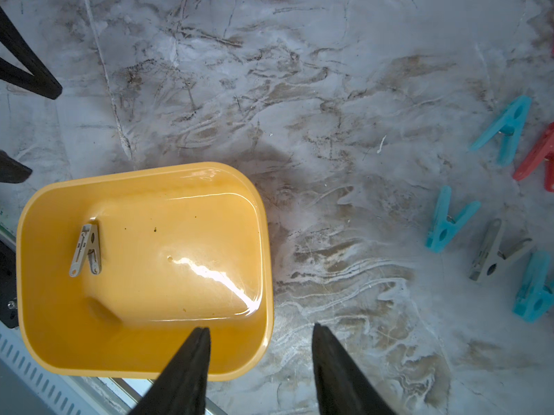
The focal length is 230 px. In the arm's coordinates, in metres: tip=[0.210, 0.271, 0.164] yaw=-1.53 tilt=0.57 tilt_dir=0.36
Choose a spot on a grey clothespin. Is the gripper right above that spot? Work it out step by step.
Grey clothespin: at (492, 261)
Going straight down, the gripper lands at: (292, 270)
Gap right in the image ≈ 0.170 m
Gap up in the image ≈ 0.014 m
Image right, in the arm's axes = (cos(yaw), sin(yaw)) = (cos(-1.53), sin(-1.53)) = (0.041, -0.999)
Image up, in the arm's axes = (-sin(yaw), cos(yaw)) = (0.999, 0.041)
Move = gap right × image right + gap up × image up = 0.170 × (0.041, -0.999) + 0.014 × (0.999, 0.041) = (0.021, -0.169) m
Goal = tip + move = (0.210, 0.271) + (0.021, -0.169) = (0.231, 0.102) m
Distance to move = √(0.021² + (-0.169)²) = 0.170 m
Lined up (within 0.02 m)? 0.170 ≥ 0.02, so no
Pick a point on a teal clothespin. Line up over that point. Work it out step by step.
Teal clothespin: at (510, 123)
Going straight down, the gripper lands at: (292, 270)
Gap right in the image ≈ 0.187 m
Gap up in the image ≈ 0.124 m
Image right, in the arm's axes = (cos(yaw), sin(yaw)) = (cos(-1.53), sin(-1.53)) = (0.041, -0.999)
Image up, in the arm's axes = (-sin(yaw), cos(yaw)) = (0.999, 0.041)
Move = gap right × image right + gap up × image up = 0.187 × (0.041, -0.999) + 0.124 × (0.999, 0.041) = (0.132, -0.182) m
Goal = tip + move = (0.210, 0.271) + (0.132, -0.182) = (0.342, 0.089) m
Distance to move = √(0.132² + (-0.182)²) = 0.225 m
Lined up already (within 0.02 m)? 0.225 ≥ 0.02, so no
